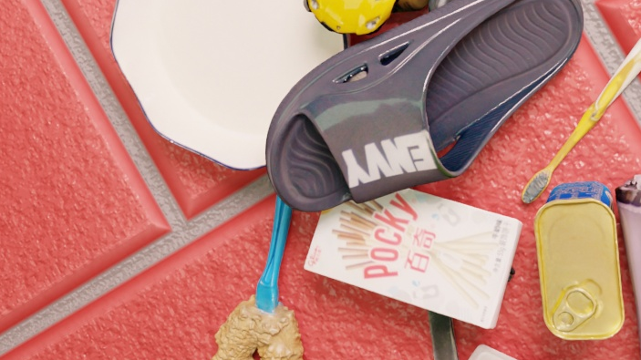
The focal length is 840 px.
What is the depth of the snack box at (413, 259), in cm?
65.2
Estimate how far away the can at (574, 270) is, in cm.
62.6
